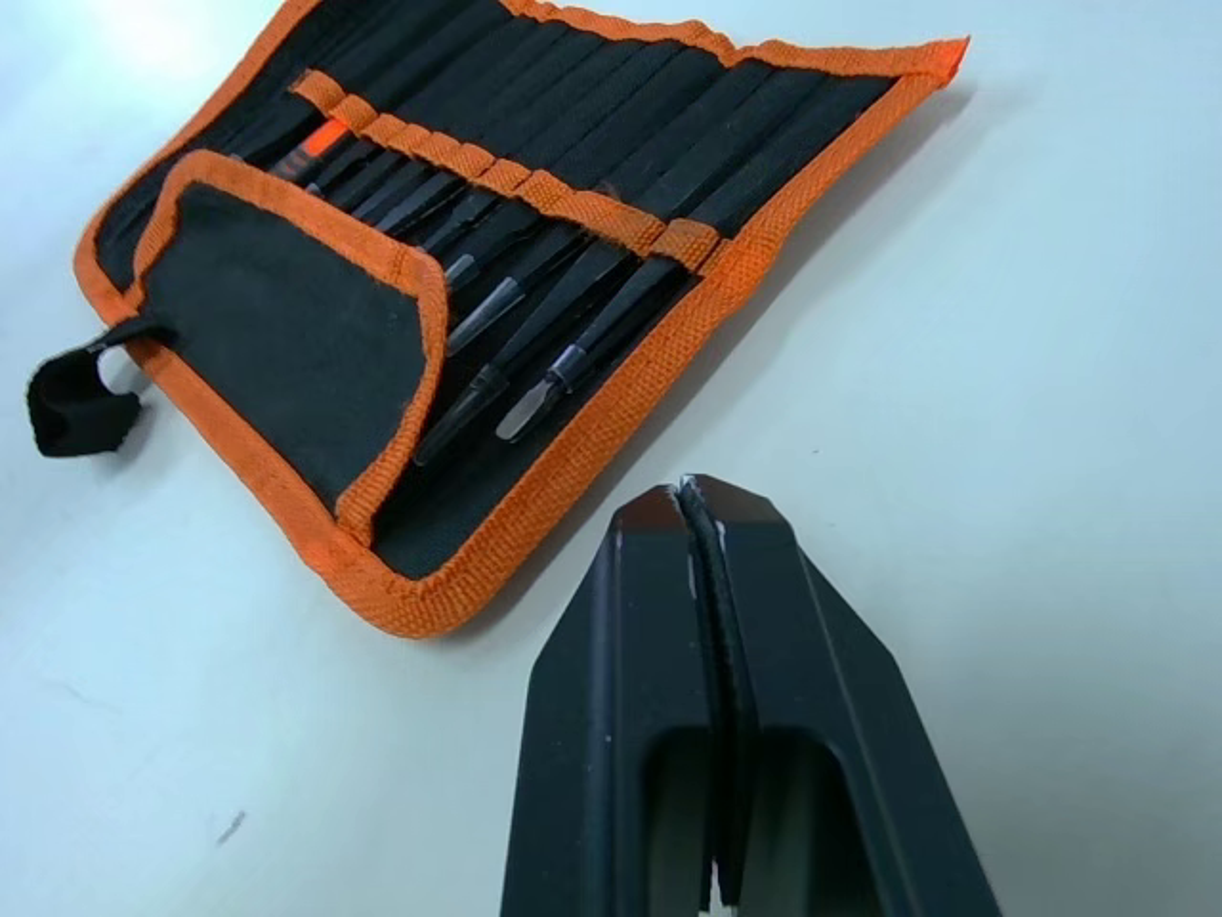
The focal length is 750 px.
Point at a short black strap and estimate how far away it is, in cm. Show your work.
Location: (81, 402)
Edge pixels: (83, 347), (127, 435)
Size in pixels = sqrt((127 - 83)^2 + (435 - 347)^2) = 98 px
True size: about 2.4 cm
Depth = focal length * true size / size in pixels = 750 * 2.4 / 98 = 18.4 cm
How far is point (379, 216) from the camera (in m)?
0.188
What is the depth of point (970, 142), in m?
0.150
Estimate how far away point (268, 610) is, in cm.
14.7
